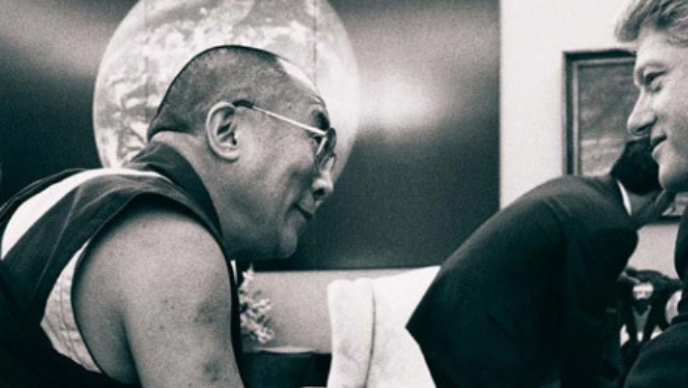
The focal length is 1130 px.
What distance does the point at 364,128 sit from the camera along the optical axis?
563cm

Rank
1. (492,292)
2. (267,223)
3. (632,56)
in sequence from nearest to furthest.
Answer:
(267,223)
(492,292)
(632,56)

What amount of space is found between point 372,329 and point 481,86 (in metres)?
1.33

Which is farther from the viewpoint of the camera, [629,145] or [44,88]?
[44,88]

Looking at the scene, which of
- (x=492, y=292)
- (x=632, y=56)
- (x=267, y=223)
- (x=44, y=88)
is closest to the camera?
(x=267, y=223)

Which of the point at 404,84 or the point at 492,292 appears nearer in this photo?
the point at 492,292

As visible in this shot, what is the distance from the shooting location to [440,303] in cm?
333

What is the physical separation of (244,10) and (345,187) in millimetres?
1077

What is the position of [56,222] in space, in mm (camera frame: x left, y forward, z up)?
(356, 1413, -35)

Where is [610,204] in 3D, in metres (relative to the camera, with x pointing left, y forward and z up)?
(-0.80, 3.35, -0.03)

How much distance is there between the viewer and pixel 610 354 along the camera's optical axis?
3.86 metres

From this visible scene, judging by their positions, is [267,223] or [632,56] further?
[632,56]

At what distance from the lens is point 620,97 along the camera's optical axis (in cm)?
520

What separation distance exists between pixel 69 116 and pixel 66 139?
0.42 ft

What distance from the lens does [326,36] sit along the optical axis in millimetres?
5747

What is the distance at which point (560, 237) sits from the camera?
10.6ft

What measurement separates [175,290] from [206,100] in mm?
478

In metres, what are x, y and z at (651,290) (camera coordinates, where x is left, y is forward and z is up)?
(-1.22, 4.43, -0.38)

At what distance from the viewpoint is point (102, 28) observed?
6196 mm

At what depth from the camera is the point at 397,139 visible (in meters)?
5.57

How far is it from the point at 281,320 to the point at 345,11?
1589 millimetres

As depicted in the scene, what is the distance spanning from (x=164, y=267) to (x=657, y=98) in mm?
806

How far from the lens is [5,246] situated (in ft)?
4.75
